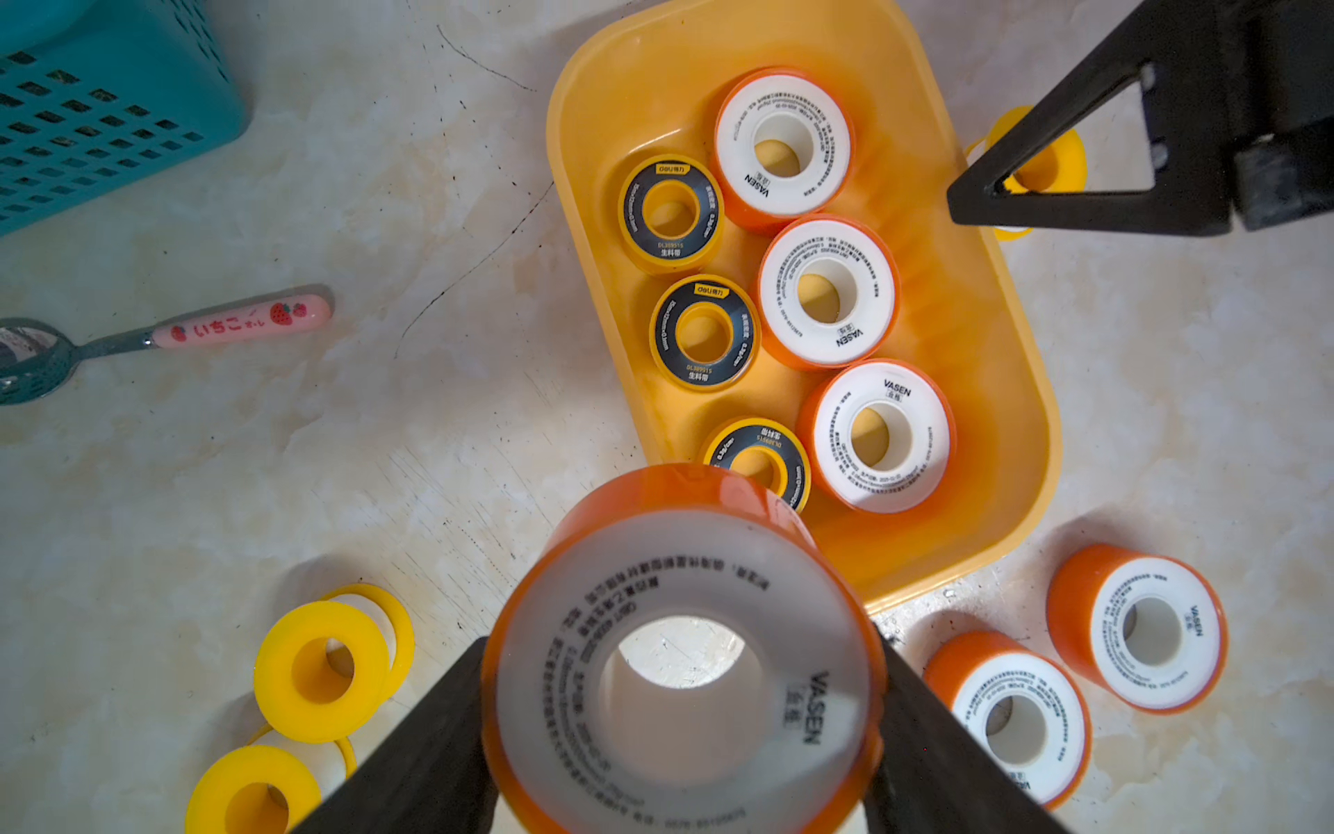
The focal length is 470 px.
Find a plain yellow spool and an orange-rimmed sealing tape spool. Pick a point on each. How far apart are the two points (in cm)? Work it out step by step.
Plain yellow spool: pixel (317, 705), depth ≈ 20.3 cm
Orange-rimmed sealing tape spool: pixel (613, 751), depth ≈ 8.1 cm
Difference in the image plane ≈ 15.9 cm
Depth difference = 20.3 − 8.1 = 12.2 cm
Distance = √(difference in the image plane² + depth difference²) = √(15.9² + 12.2²) = 20.0 cm
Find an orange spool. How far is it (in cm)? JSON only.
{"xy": [1007, 693], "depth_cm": 21.8}
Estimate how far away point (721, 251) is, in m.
0.245
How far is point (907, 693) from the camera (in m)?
0.076
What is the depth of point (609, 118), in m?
0.216
